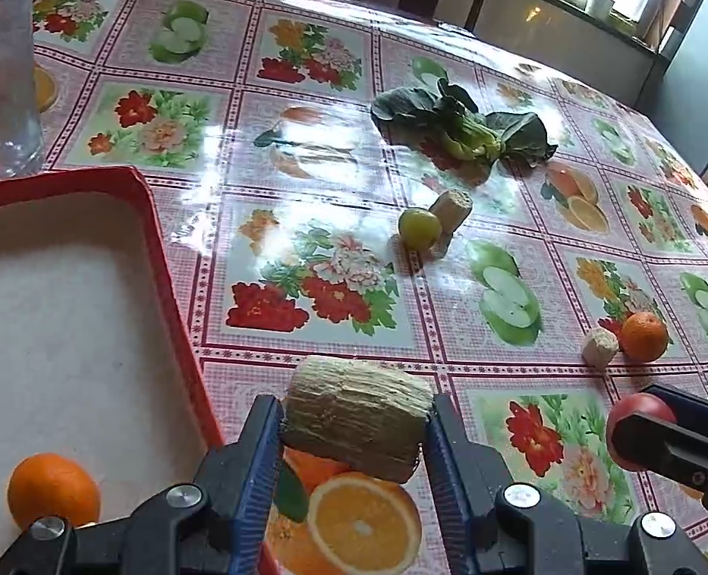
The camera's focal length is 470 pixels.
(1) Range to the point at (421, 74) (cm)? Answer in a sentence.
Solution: Along the camera's viewing axis, the point at (421, 74) is 43.3 cm out.
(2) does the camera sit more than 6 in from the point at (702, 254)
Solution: Yes
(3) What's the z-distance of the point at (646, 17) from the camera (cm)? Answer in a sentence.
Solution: From the lens, the point at (646, 17) is about 139.3 cm away.
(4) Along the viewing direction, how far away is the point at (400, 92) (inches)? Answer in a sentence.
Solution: The point at (400, 92) is at a depth of 15.4 in.
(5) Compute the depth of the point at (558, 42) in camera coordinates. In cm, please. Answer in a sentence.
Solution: The distance between the lens and the point at (558, 42) is 144.7 cm.
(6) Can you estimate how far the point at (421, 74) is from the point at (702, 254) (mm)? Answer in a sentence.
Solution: A string stretched from the point at (702, 254) to the point at (421, 74) would measure 362 mm.
